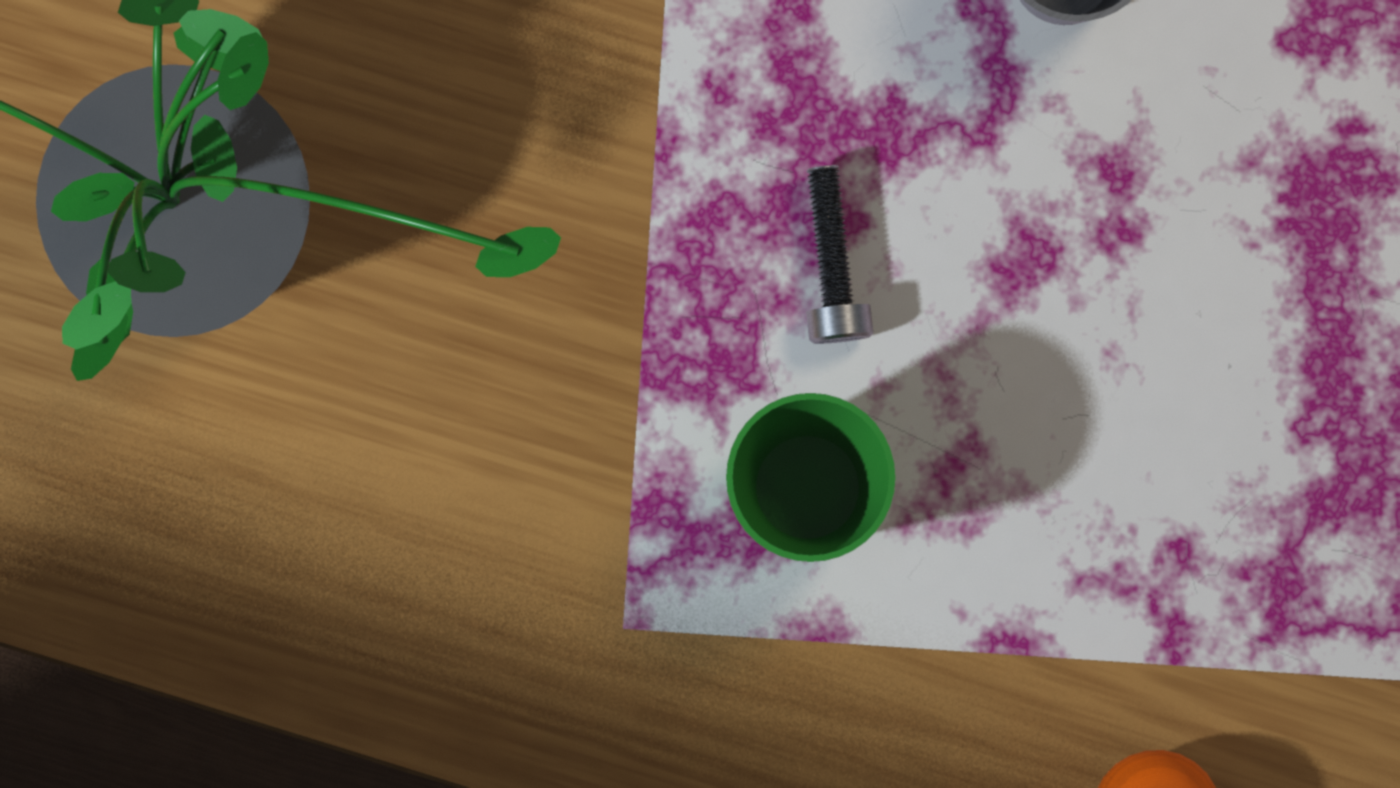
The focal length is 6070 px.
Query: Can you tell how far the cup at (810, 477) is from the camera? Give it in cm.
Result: 285
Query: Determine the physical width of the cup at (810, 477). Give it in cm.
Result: 8
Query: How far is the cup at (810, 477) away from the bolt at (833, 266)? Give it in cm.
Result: 10
